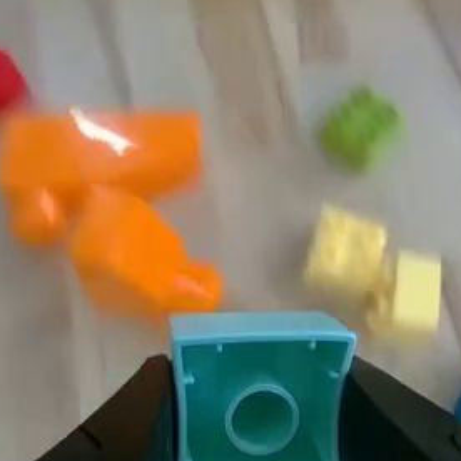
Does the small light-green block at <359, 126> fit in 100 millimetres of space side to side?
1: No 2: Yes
2
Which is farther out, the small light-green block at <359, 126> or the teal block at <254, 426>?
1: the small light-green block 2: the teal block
1
